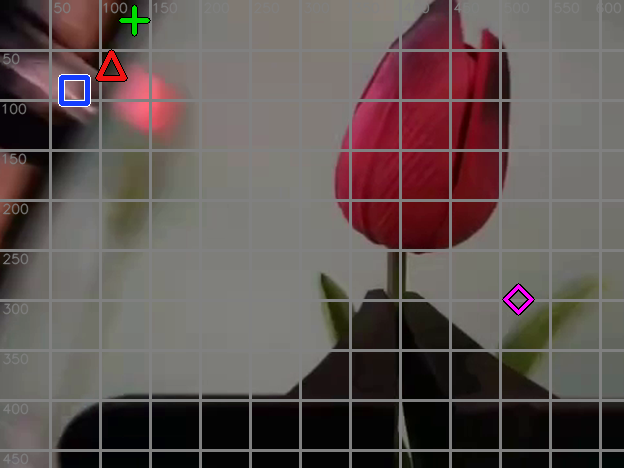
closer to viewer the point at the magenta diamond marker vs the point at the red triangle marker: the point at the magenta diamond marker
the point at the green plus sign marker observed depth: 43.7 centimetres
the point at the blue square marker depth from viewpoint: 43.8 centimetres
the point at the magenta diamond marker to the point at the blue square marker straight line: 44.7 centimetres
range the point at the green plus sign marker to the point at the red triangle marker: 5.1 centimetres
